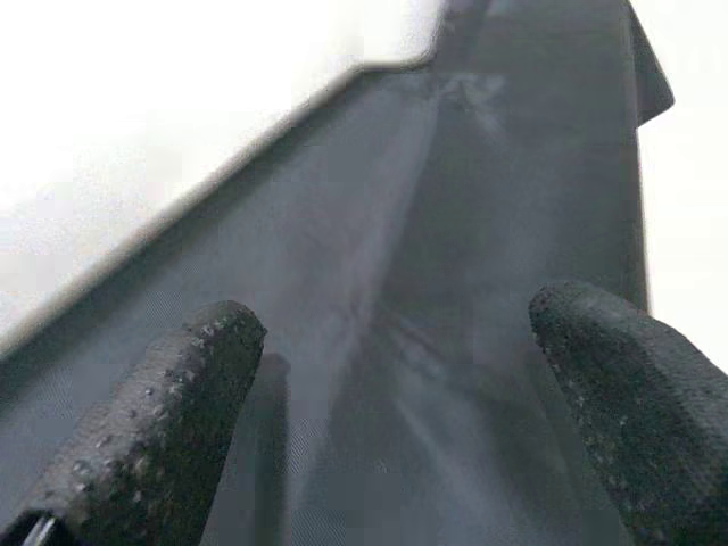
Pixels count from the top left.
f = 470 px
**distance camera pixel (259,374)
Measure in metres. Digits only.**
0.121

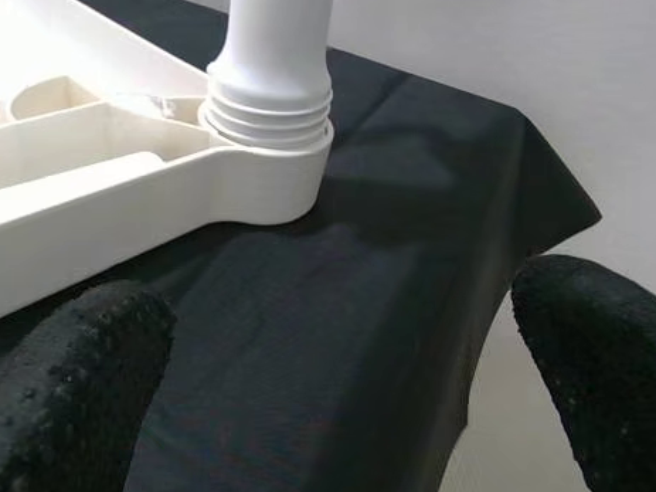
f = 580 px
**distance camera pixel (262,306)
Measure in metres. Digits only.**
0.227

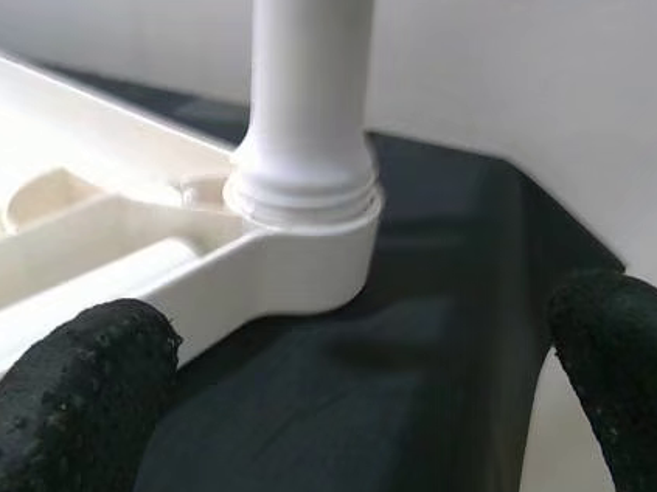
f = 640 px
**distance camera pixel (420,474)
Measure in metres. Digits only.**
0.215

